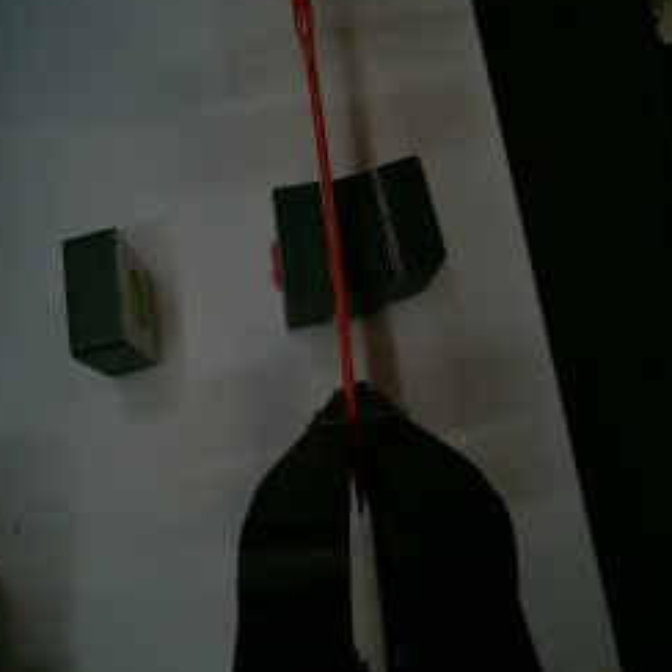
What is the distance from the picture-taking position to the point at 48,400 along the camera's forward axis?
17.7 centimetres

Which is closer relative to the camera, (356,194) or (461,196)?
(356,194)

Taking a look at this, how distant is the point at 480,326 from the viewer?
0.632 ft

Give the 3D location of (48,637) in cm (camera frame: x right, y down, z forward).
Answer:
(-11.2, 8.8, 16.1)

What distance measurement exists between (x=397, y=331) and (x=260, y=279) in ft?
0.210

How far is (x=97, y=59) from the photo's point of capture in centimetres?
20.5

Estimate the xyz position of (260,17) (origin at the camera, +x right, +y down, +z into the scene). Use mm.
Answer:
(-38, -121, 215)

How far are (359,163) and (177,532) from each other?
14.7cm

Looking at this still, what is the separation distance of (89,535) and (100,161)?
125mm

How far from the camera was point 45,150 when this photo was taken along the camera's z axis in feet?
0.642

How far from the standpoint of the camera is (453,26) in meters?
0.219

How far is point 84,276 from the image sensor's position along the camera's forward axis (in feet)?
0.506

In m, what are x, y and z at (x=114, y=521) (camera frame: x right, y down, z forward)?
(-0.090, 0.057, 0.170)

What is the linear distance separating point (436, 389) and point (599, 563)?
86 millimetres

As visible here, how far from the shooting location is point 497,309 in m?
0.195

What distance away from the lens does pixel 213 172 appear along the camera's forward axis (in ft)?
0.651

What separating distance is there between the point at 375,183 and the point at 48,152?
0.154 meters

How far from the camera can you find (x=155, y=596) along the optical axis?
0.544ft

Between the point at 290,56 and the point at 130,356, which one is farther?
the point at 290,56

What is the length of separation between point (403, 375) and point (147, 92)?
158 millimetres

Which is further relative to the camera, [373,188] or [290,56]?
[290,56]
